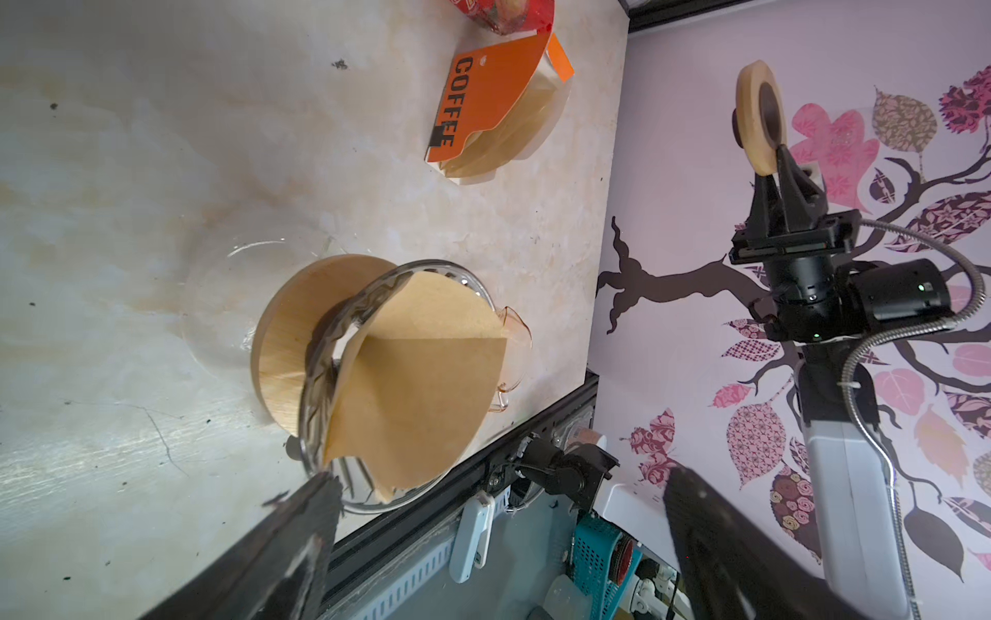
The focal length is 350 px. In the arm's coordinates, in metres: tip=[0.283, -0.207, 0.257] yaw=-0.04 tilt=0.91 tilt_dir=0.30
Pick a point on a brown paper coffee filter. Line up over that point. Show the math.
Brown paper coffee filter: pixel (421, 365)
Going straight down, the gripper lands at: (301, 372)
Offset right in the picture ≈ 0.054 m
Offset up in the picture ≈ -0.007 m, ignoring height (the point only appears above the landing spot because of the viewpoint)
Picture right, in the arm's axes = (cos(yaw), sin(yaw)) = (cos(-0.04), sin(-0.04)) = (0.999, -0.040)
Picture up, in the arm's axes = (-sin(yaw), cos(yaw)) = (0.040, 0.999)
Move = offset right * picture right + offset up * picture up = 0.054 * (0.999, -0.040) + (-0.007) * (0.040, 0.999) = (0.054, -0.009) m
Target = tip + move = (0.283, -0.207) + (0.054, -0.009) = (0.337, -0.216) m
Length of the move = sqrt(0.054^2 + (-0.009)^2) = 0.055 m
Lined up to begin with (within 0.02 m)? 0.055 >= 0.02, so no
